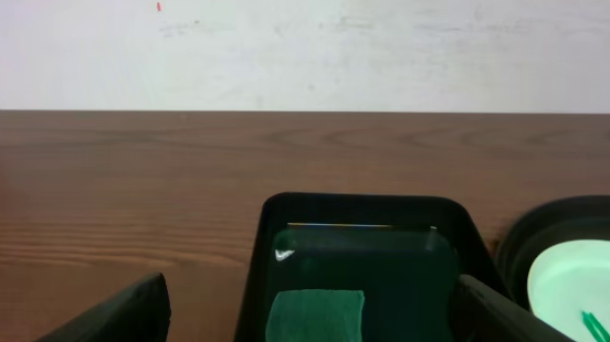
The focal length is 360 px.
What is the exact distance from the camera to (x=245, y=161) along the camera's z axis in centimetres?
47.6

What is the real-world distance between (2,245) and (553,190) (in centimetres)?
59.1

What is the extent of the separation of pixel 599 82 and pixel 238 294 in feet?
2.172

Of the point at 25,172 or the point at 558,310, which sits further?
the point at 25,172

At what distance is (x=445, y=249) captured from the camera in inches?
13.28

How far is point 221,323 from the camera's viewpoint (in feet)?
0.900

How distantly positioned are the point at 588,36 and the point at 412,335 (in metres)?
0.564

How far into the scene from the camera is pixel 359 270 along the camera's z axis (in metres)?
0.316

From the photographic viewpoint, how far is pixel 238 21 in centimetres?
53.1

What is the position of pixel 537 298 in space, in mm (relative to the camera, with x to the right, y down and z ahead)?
(182, 100, 277)

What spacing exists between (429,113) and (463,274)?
362 millimetres

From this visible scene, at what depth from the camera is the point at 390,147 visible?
0.510 metres

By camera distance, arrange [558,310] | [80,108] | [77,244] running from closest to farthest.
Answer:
[558,310]
[77,244]
[80,108]

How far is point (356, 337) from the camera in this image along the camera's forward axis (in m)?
0.235

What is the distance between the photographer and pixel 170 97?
1.959 ft

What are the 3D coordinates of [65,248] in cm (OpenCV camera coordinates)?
(-22.6, 7.3, 34.0)

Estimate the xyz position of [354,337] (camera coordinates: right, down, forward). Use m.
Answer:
(0.032, 0.109, 0.235)

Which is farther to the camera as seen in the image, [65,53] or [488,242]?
[65,53]

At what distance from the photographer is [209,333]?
0.267 metres

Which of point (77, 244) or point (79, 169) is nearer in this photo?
point (77, 244)

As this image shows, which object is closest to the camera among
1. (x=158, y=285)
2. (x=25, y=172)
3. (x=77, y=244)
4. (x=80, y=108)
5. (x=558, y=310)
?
(x=158, y=285)

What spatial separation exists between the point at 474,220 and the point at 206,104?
444mm

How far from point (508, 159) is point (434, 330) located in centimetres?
31.1
